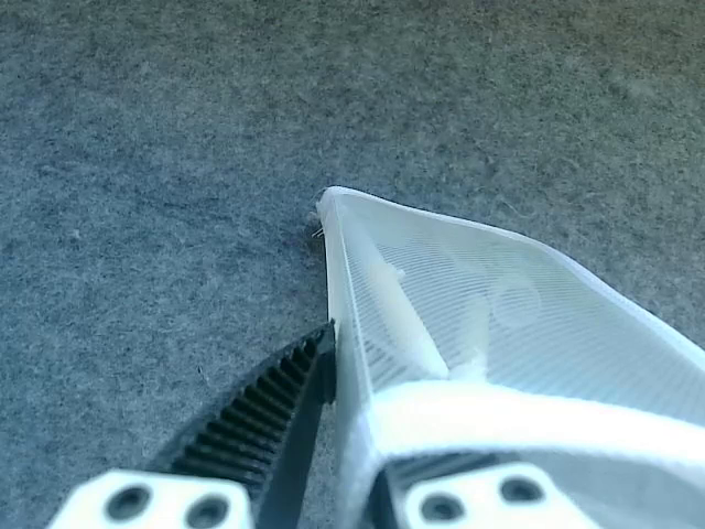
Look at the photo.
The spot at pixel (624, 28) sits 0.356 m from the camera.
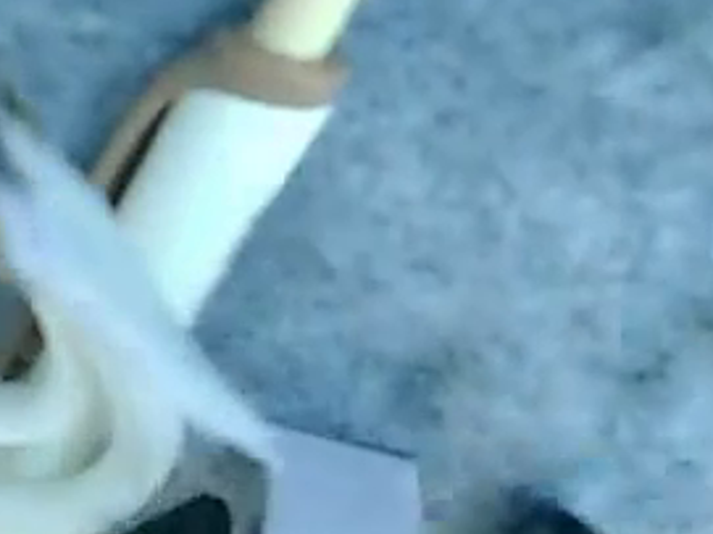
The spot at pixel (101, 30) sits 0.096 m from the camera.
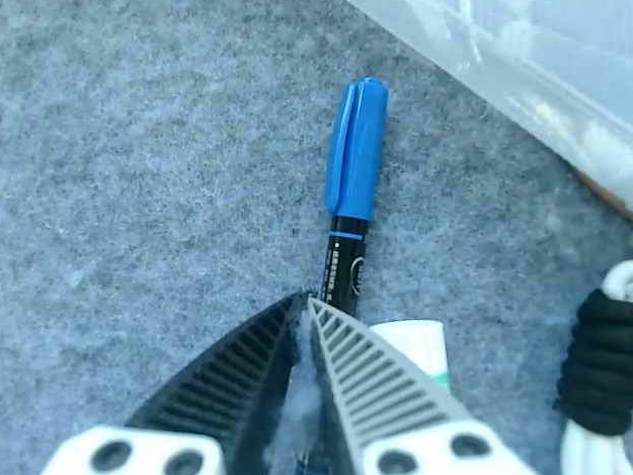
The spot at pixel (492, 212) sits 0.134 m from the camera.
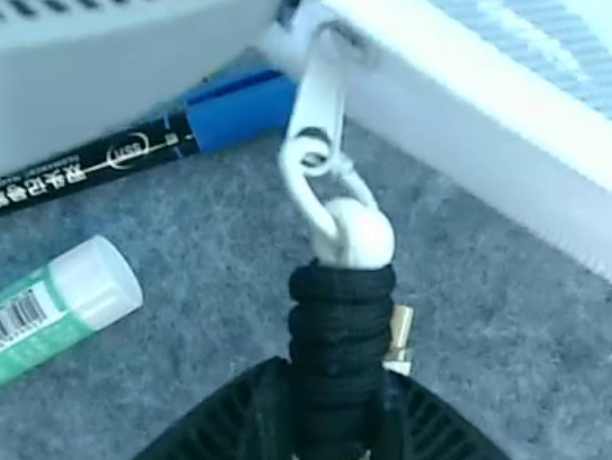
The spot at pixel (532, 280) sits 0.183 m from the camera.
